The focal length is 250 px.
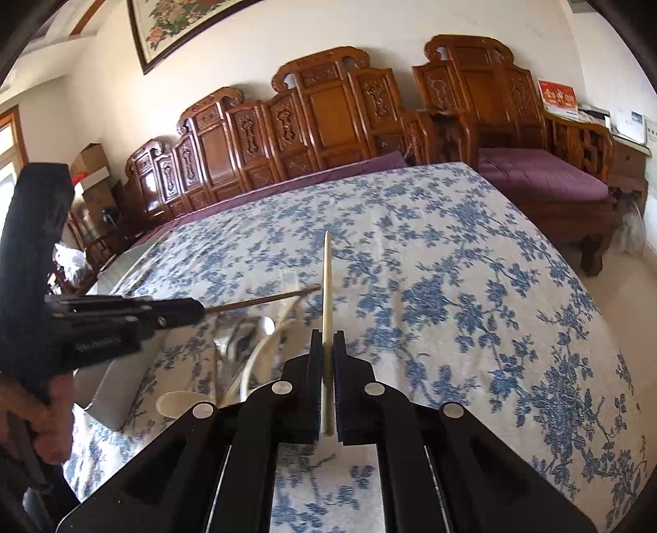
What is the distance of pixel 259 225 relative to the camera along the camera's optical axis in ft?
1.728

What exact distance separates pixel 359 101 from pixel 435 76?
1.387 feet

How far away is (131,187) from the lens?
1506 mm

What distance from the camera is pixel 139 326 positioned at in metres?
0.107

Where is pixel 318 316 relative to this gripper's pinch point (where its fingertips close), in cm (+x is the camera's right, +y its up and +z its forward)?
(-1.0, -0.6, 13.8)

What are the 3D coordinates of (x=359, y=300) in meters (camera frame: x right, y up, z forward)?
(0.035, -0.026, 0.269)

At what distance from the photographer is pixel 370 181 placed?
0.559 m

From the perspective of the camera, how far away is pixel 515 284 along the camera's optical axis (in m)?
0.215

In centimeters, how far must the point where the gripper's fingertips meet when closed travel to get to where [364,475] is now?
10.2

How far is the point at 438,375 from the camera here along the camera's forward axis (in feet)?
0.579

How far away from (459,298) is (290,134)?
124.2cm

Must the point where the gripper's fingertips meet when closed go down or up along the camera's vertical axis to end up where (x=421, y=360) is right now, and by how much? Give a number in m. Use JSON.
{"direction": "down", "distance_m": 0.033}

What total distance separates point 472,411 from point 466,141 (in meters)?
0.709

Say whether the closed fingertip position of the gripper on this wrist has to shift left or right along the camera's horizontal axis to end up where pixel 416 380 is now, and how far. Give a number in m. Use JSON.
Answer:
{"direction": "right", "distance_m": 0.070}

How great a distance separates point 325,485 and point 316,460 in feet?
0.071

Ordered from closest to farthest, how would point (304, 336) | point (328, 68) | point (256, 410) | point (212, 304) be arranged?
point (256, 410), point (304, 336), point (212, 304), point (328, 68)

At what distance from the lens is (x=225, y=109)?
3.720ft

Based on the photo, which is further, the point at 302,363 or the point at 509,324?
the point at 509,324

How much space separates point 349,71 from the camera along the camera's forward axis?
0.938 metres

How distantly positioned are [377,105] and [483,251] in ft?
3.556

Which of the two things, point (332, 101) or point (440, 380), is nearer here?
point (440, 380)

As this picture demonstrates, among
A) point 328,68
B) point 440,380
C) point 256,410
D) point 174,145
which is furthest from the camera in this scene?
point 174,145

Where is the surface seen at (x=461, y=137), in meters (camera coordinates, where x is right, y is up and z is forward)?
(0.429, 0.446, 0.633)

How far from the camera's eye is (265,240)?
46.2cm

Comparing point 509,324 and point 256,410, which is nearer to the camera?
point 256,410

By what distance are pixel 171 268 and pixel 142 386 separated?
0.334 meters

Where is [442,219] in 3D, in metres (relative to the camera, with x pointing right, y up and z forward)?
(0.175, 0.087, 0.349)
